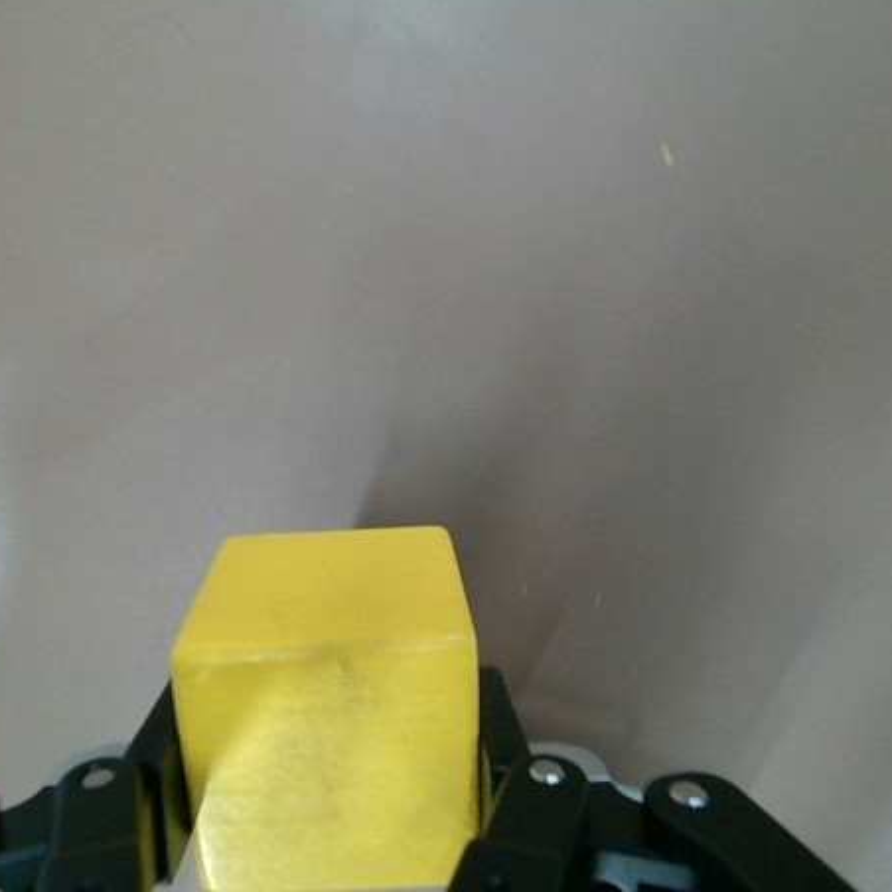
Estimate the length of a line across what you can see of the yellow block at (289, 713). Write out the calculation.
True size ~ 5.0 cm
Endpoints: (178, 719), (476, 704)
Size in pixels = sqrt((476 - 178)**2 + (719 - 704)**2) = 298 px
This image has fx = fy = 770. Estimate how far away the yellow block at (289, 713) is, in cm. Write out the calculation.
Depth = focal length * true size / size in pixels = 770 * 5.0 / 298 = 12.9 cm
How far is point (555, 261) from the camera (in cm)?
37.2
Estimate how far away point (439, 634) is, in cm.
13.1
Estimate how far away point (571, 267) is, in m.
0.373
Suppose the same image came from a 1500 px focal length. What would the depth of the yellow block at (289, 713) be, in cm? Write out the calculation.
Depth = focal length * true size / size in pixels = 1500 * 5.0 / 298 = 25.2 cm
